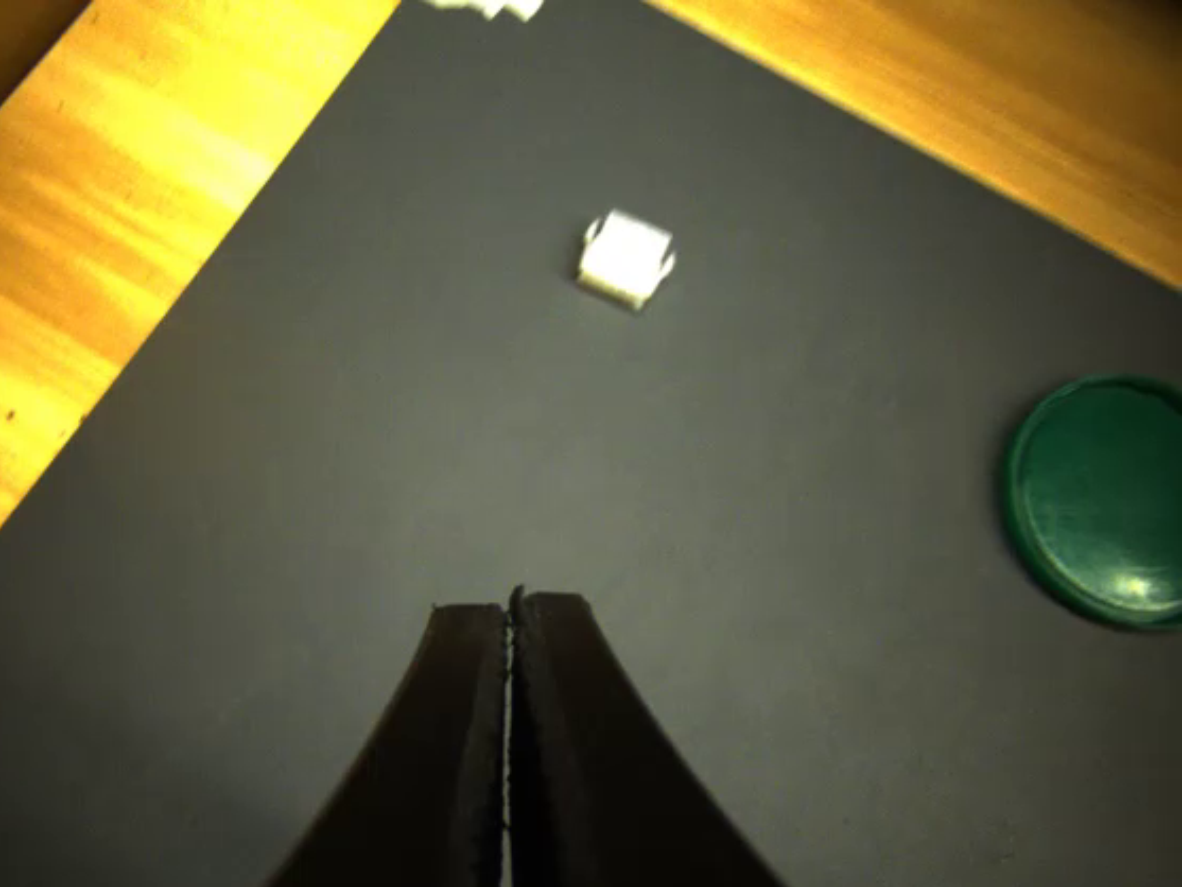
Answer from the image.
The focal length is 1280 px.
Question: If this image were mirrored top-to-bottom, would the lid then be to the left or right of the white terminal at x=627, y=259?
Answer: right

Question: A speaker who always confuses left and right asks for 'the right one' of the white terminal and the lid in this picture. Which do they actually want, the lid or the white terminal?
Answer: the white terminal

